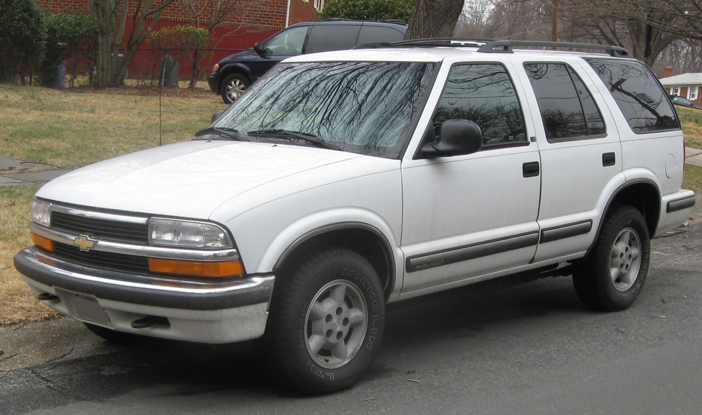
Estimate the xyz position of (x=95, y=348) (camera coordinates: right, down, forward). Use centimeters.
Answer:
(-155, 85, 484)

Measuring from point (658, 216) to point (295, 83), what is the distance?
9.83 feet

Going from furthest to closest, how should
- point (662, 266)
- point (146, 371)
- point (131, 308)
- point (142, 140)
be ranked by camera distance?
point (142, 140), point (662, 266), point (146, 371), point (131, 308)

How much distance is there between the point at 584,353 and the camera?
16.3ft

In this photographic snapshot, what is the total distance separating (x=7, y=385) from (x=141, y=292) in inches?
45.4

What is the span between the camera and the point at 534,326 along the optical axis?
5594 mm

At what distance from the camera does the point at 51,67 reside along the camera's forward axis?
17.7 metres

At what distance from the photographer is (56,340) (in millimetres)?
4906

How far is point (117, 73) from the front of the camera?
17.8 m

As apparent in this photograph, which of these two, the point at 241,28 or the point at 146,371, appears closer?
the point at 146,371

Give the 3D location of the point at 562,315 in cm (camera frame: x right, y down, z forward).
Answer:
(157, 80, 592)

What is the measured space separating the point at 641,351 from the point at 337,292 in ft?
7.05

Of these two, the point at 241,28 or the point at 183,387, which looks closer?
the point at 183,387

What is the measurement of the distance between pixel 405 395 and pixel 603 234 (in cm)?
228

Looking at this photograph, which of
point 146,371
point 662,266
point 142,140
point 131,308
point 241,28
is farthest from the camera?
point 241,28

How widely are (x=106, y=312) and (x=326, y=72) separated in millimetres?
2206

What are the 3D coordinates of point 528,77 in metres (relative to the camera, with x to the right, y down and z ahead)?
(1.19, -0.87, 5.34)

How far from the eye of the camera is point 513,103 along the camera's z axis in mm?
5164

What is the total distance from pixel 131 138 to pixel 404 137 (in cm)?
813

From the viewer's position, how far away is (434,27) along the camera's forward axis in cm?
941

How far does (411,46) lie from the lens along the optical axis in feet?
19.9

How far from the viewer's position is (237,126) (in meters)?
5.12

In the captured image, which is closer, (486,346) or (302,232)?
(302,232)
